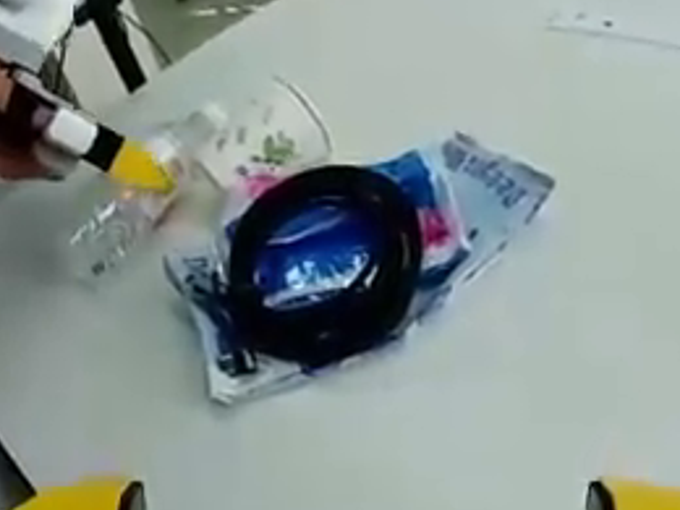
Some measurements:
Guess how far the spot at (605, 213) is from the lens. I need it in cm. 29.7 centimeters.
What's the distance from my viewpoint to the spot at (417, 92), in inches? 17.9 inches.
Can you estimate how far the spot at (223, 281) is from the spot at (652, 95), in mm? 346 millimeters.
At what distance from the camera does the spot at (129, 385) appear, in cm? 29.7 centimeters.
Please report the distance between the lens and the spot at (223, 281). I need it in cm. 28.9 centimeters.
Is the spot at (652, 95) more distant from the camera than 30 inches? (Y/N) N.
